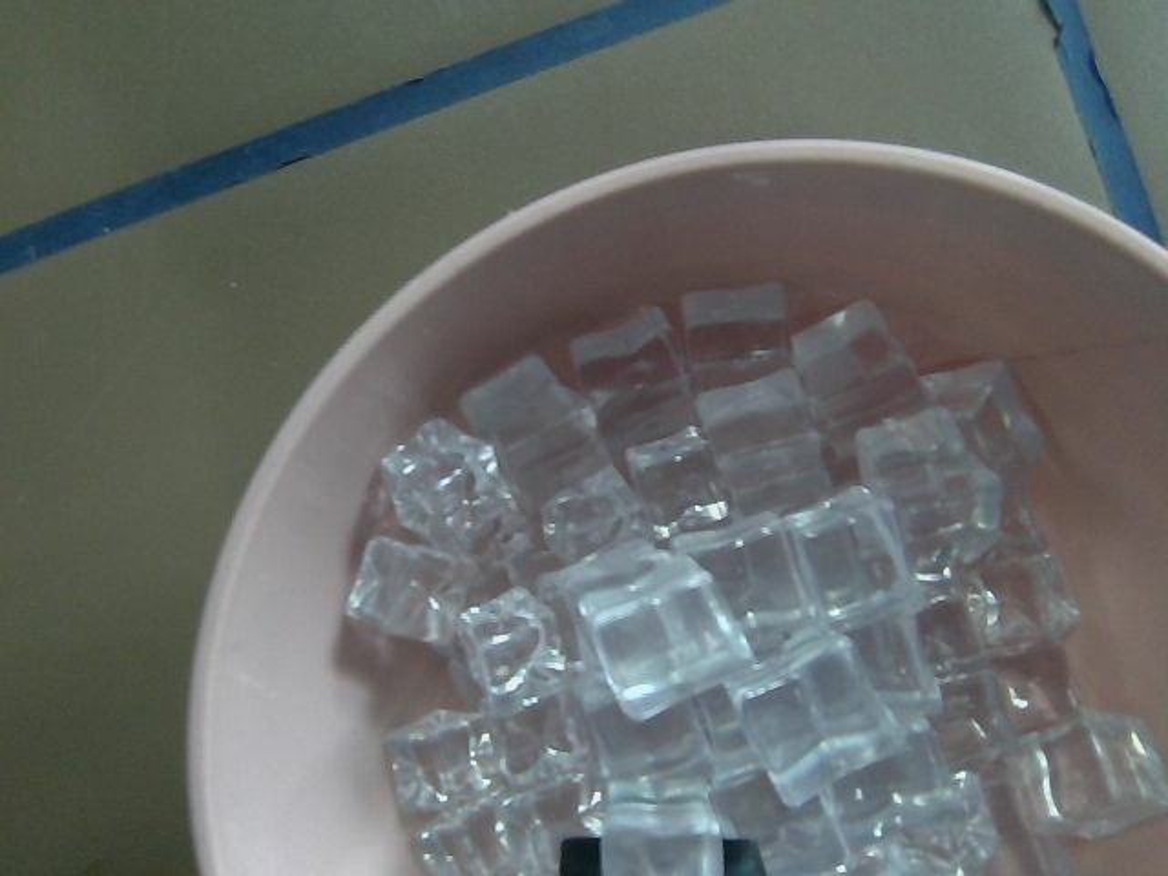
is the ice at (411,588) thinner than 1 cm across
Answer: No
